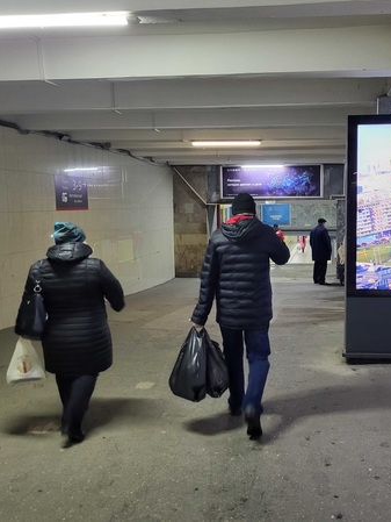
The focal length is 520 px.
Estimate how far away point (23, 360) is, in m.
3.60
